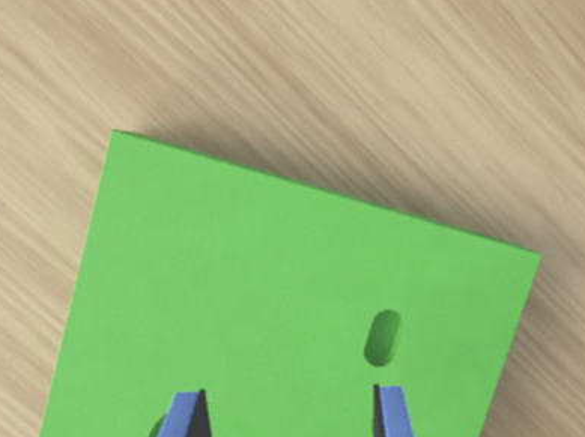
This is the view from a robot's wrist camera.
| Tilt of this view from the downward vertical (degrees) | 7 |
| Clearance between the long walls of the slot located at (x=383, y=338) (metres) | 0.01 |
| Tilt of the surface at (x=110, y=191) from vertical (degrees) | 90 |
